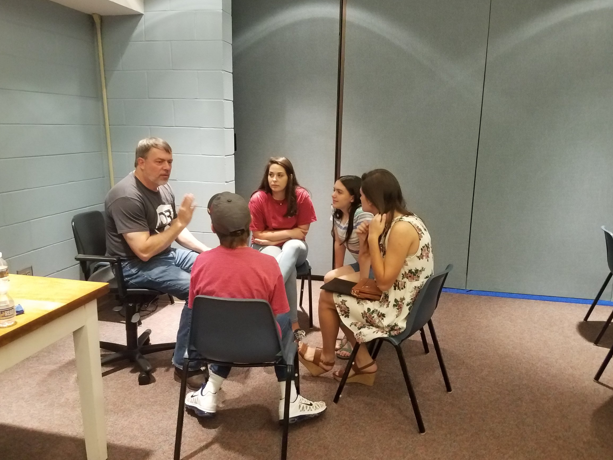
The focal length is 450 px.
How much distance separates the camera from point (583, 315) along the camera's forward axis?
329 centimetres

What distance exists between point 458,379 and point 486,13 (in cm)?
263

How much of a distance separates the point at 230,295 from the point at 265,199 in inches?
47.5

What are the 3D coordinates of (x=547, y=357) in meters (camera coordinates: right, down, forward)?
(1.45, 0.76, 2.66)

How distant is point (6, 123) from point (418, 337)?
281 centimetres

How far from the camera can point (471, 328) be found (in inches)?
120

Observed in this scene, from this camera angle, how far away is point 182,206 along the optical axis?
2289 mm

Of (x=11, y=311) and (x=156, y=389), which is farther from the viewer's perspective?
(x=156, y=389)

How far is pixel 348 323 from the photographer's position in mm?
2193

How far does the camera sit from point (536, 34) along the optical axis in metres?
3.27

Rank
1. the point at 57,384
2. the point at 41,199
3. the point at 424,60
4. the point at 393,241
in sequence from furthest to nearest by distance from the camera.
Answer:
1. the point at 424,60
2. the point at 41,199
3. the point at 57,384
4. the point at 393,241

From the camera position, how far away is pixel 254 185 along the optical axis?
3928 millimetres

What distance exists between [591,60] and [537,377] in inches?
92.0

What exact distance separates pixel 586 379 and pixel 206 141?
9.09 ft

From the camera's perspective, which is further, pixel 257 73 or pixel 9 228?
pixel 257 73

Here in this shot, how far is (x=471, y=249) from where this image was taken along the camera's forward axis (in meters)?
3.67

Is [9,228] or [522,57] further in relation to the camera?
[522,57]

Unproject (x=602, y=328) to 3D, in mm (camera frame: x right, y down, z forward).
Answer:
(2004, 668, 3006)

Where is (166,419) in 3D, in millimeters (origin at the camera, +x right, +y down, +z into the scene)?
(-640, 864, 2066)

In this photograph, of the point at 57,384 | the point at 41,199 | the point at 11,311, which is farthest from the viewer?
the point at 41,199

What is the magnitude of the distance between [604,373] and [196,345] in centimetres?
225

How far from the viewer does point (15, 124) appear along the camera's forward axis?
2661 mm

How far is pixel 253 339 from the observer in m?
1.65
